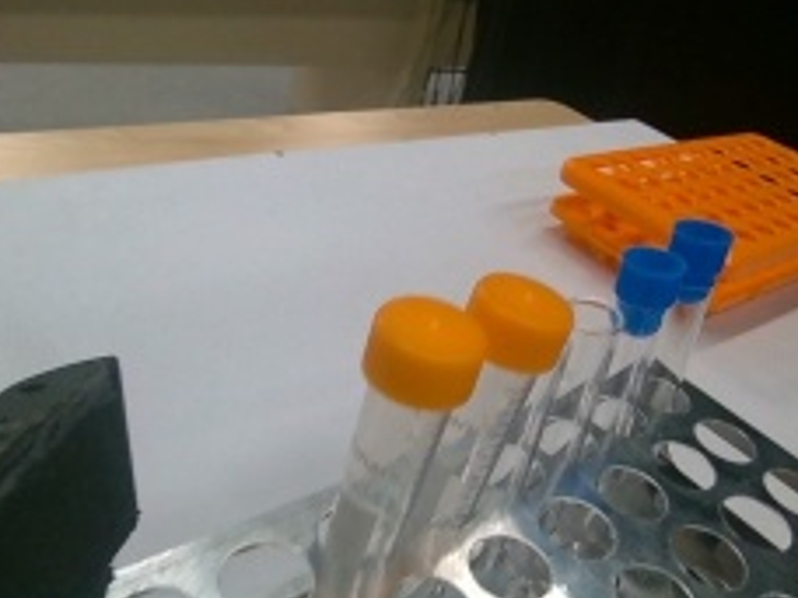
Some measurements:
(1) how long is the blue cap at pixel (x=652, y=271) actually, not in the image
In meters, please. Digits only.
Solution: 0.021
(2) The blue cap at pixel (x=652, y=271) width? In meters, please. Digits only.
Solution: 0.014
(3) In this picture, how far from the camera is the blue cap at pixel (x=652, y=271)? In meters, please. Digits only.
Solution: 0.188
